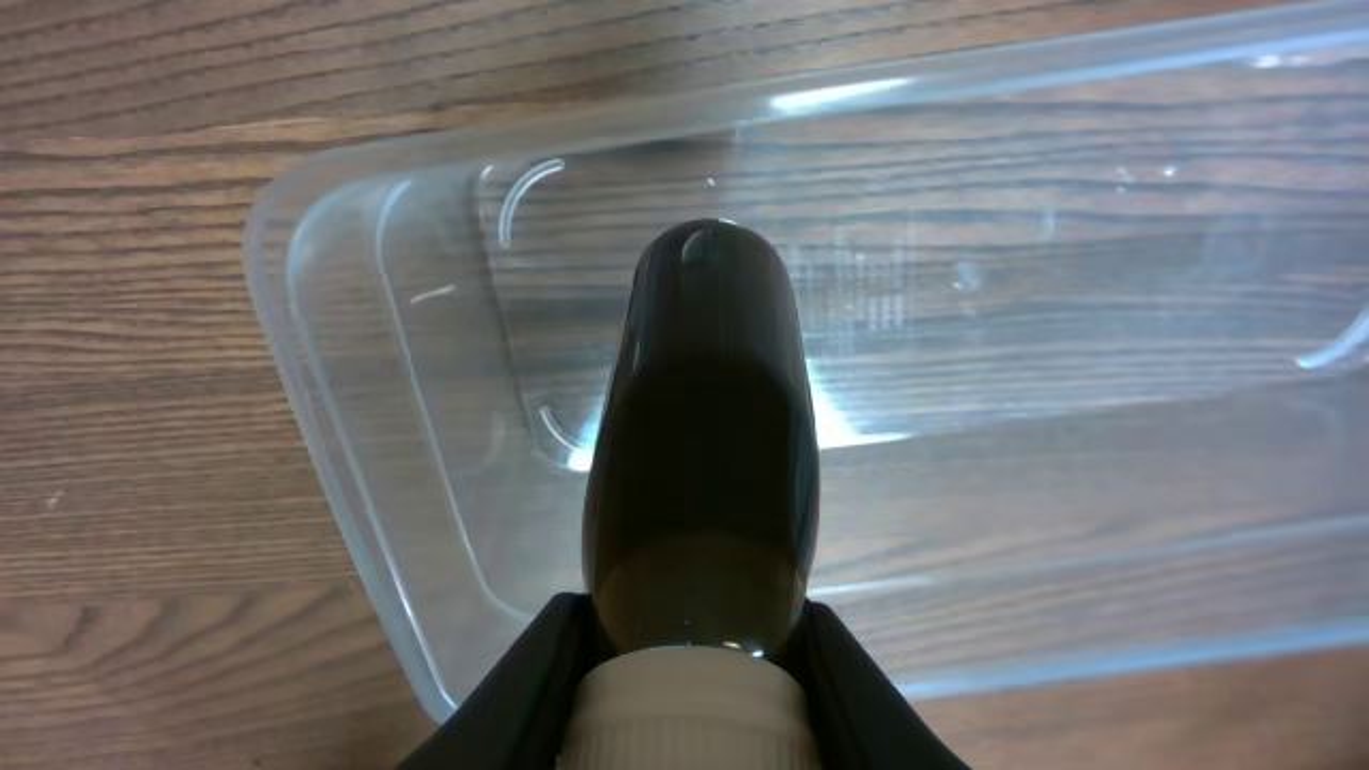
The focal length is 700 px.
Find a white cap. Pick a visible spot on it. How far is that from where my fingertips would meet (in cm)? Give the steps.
Where the fingertips would meet: at (681, 633), depth ≈ 9.5 cm
White cap: at (681, 706), depth ≈ 6.5 cm
Ahead = object depth − fingertip depth = 6.5 − 9.5 = -3.0 cm
Right of the fingertips ≈ 0.0 cm
Down from the fingertips ≈ -0.4 cm
Distance = √(ahead² + right² + down²) = √((-3.0)² + 0.0² + (-0.4)²) = 3.0 cm
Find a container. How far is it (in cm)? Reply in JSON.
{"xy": [1062, 212], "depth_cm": 21.3}
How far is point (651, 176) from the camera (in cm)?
20.4
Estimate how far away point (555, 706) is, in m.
0.070
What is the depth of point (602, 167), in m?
0.202
